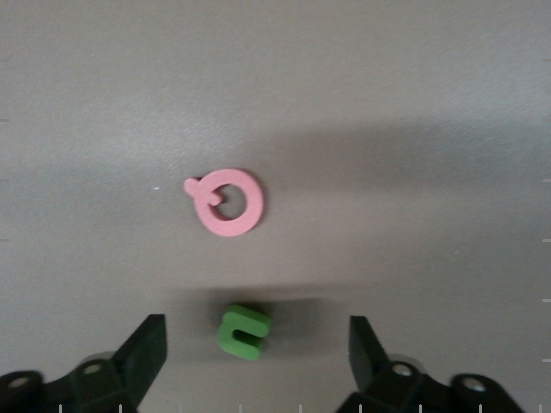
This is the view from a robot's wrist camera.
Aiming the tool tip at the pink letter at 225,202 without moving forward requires 1.6cm to the left and 6.6cm up.
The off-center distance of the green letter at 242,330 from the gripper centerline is 0.8cm to the left.
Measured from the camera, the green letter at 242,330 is 17.1cm away.
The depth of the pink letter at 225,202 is 16.6cm.
